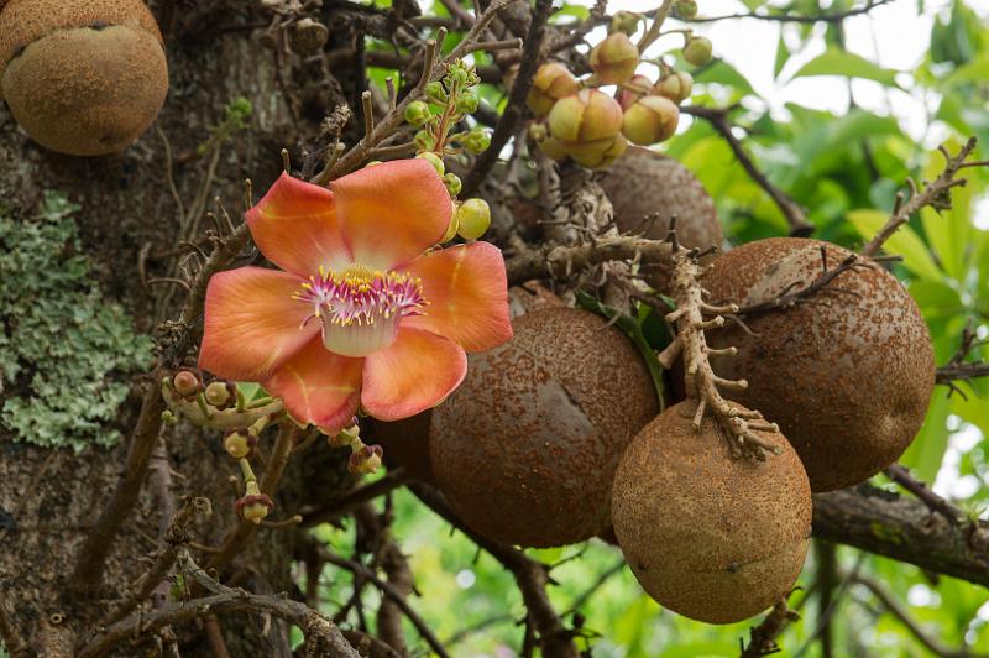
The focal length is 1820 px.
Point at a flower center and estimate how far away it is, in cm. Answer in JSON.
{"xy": [360, 307], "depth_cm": 71.0}
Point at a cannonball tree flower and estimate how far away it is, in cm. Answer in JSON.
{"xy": [355, 298], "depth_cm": 70.8}
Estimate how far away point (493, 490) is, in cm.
82.1
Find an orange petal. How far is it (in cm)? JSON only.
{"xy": [252, 323], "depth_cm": 70.6}
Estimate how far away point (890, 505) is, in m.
1.040
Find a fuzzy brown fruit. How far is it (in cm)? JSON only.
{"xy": [828, 356], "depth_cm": 79.3}
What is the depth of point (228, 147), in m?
1.007
